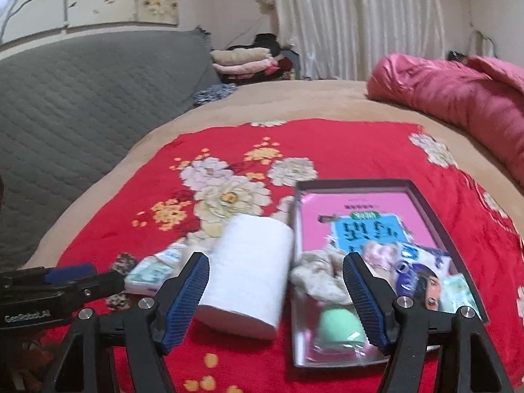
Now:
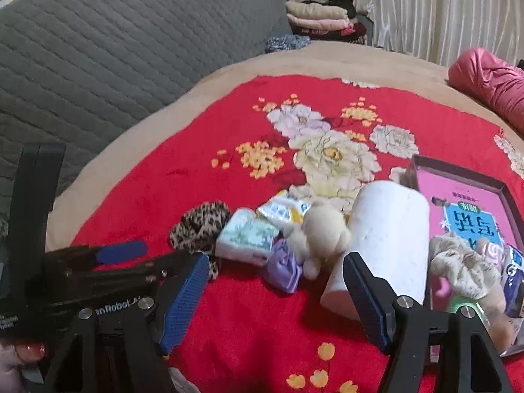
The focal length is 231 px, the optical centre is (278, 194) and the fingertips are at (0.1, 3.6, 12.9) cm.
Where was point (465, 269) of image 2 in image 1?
[327, 278]
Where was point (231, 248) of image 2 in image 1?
[133, 285]
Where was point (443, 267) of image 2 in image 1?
[298, 281]
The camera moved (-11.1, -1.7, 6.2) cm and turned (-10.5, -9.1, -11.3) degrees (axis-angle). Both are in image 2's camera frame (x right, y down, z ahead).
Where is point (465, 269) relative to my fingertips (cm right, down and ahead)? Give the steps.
Match in image 1: (327, 278)
Lens distortion: too large to triangulate
Estimated depth ≈ 15.4 cm
Right of the camera ≈ 17.5 cm
Down from the camera ≈ 7.0 cm
From the fingertips = (right, down, depth) − fingertips = (17.5, 7.0, 15.4) − (0.1, 3.6, 12.9) = (17.4, 3.4, 2.5) cm
Between the fingers? no
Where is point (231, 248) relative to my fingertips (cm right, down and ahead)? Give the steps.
Match in image 1: (133, 285)
Lens distortion: too large to triangulate
Estimated depth ≈ 21.1 cm
Right of the camera = (x − centre x) × depth ÷ focal length = (231 − 278) × 21.1 ÷ 231 = -4.3 cm
Down from the camera = (y − centre y) × depth ÷ focal length = (248 − 194) × 21.1 ÷ 231 = 4.9 cm
From the fingertips = (right, down, depth) − fingertips = (-4.3, 4.9, 21.1) − (0.1, 3.6, 12.9) = (-4.4, 1.3, 8.2) cm
Between the fingers? no
